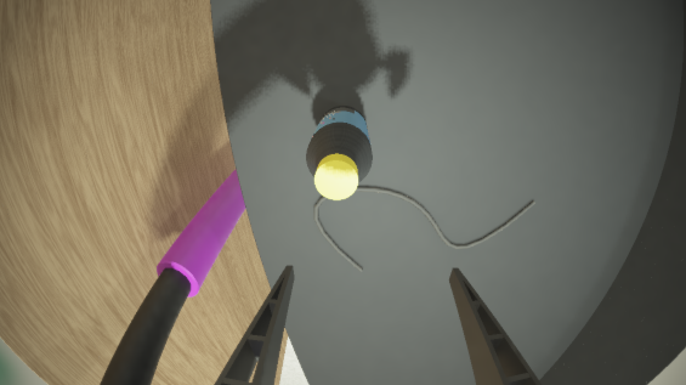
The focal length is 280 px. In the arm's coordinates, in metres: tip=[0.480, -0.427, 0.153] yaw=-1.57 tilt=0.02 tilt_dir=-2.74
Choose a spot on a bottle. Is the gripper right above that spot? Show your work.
Bottle: at (339, 146)
Going straight down, the gripper lands at: (365, 174)
Gap right in the image ≈ -0.021 m
Gap up in the image ≈ 0.030 m
Image right, in the arm's axes = (cos(yaw), sin(yaw)) = (cos(-1.57), sin(-1.57)) = (0.001, -1.000)
Image up, in the arm's axes = (-sin(yaw), cos(yaw)) = (1.000, 0.001)
Move = gap right · image right + gap up · image up = -0.021 · (0.001, -1.000) + 0.030 · (1.000, 0.001) = (0.030, 0.021) m
New position = tip + move = (0.480, -0.427) + (0.030, 0.021) = (0.510, -0.406) m
Distance to move = √(0.030² + 0.021²) = 0.037 m
Lined up (within 0.02 m)? 0.037 ≥ 0.02, so no
